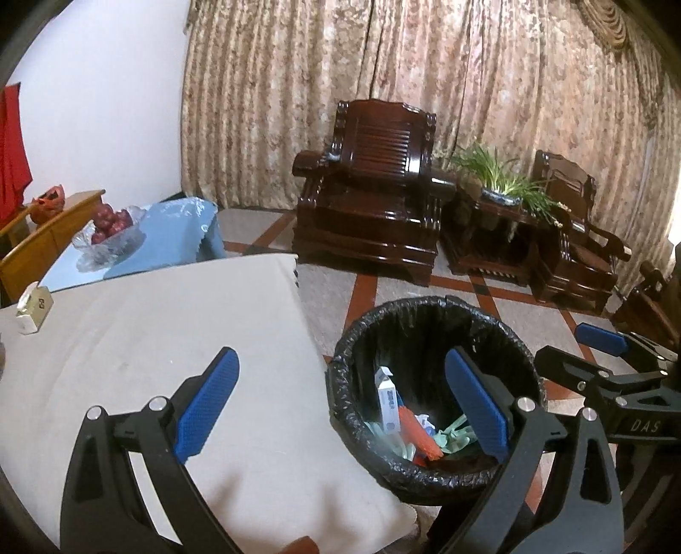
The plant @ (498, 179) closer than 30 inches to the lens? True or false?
false

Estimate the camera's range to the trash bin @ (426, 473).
8.3 inches

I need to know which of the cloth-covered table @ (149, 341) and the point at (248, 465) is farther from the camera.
the cloth-covered table @ (149, 341)

